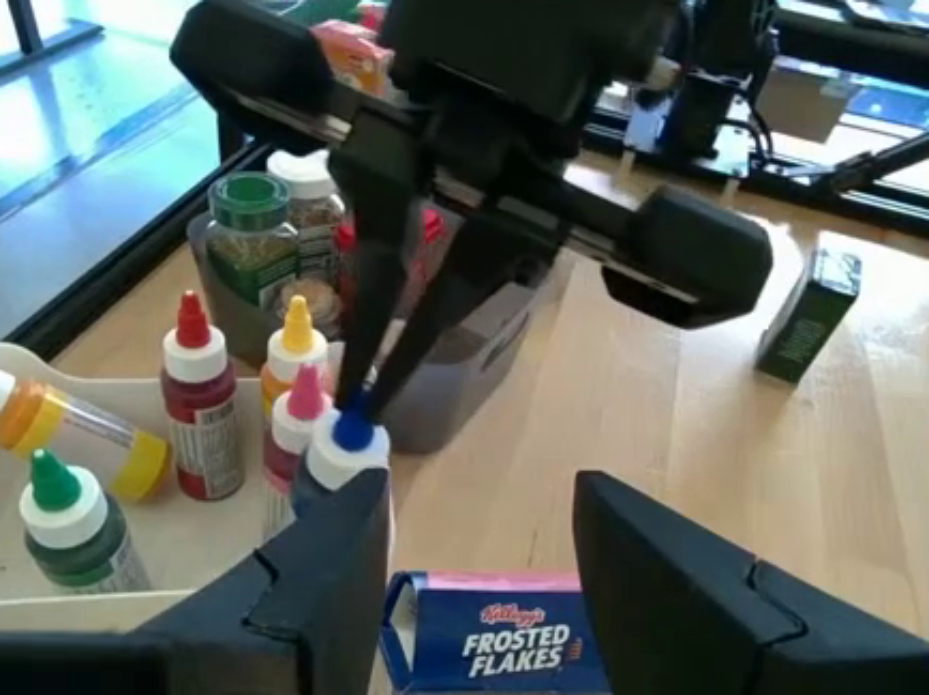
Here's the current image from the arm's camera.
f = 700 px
Width of the green box at (825, 294) greater than 70 millimeters?

No.

Tell me the actual length of the green box at (825, 294). I need it in millimetres. Just the number.

93

Please identify which of the green-capped bottle at (78, 542) and the green box at (825, 294) is nearest the camera.

green-capped bottle

